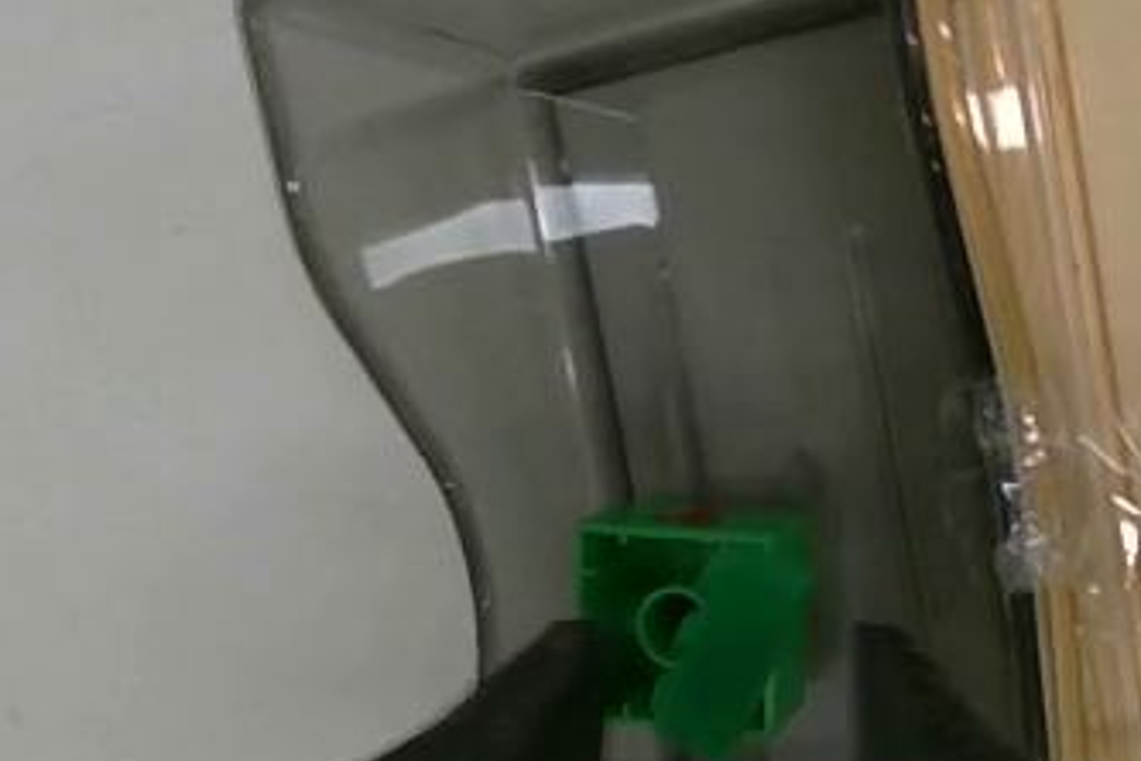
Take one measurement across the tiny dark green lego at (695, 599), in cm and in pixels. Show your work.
Real size: about 3.7 cm
Opposite edges: (695, 509), (695, 755)
Size in the image = 755 - 509 = 246 px
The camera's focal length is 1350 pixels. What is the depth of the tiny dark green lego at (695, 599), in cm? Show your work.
Distance = focal length * real size / size in the image = 1350 * 3.7 / 246 = 20.3 cm
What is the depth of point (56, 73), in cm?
25.0
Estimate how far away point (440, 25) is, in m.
0.166
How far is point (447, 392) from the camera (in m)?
0.192
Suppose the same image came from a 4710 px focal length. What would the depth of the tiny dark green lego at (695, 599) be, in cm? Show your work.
Distance = focal length * real size / size in the image = 4710 * 3.7 / 246 = 70.8 cm
